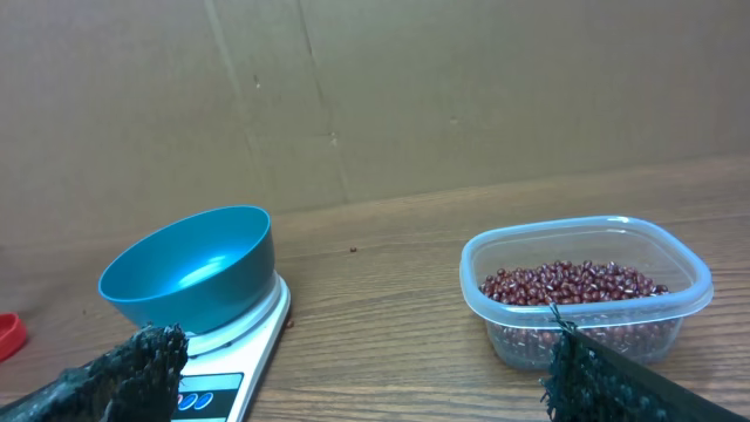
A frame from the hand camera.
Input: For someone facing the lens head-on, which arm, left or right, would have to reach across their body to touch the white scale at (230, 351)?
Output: left
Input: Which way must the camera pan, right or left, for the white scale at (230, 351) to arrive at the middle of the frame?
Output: left
